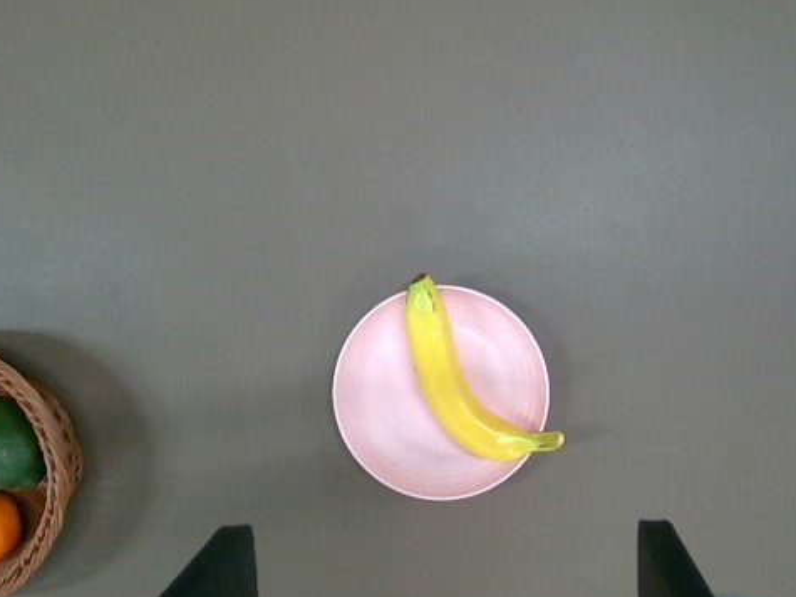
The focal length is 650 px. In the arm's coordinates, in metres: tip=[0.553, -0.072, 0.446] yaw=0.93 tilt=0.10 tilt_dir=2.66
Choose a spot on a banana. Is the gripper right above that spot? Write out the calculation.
Banana: pixel (483, 433)
Where the gripper would land: (482, 351)
Offset right in the image: about 0.001 m
Offset up in the image: about -0.069 m
Image right, in the arm's axes = (cos(yaw), sin(yaw)) = (cos(0.93), sin(0.93)) = (0.598, 0.802)
Image up, in the arm's axes = (-sin(yaw), cos(yaw)) = (-0.802, 0.598)
Move = offset right * image right + offset up * image up = 0.001 * (0.598, 0.802) + (-0.069) * (-0.802, 0.598) = (0.056, -0.040) m
New position = tip + move = (0.553, -0.072) + (0.056, -0.040) = (0.609, -0.112) m
Distance to move = sqrt(0.056^2 + (-0.040)^2) = 0.069 m
Lined up (within 0.02 m)? 0.069 >= 0.02, so no
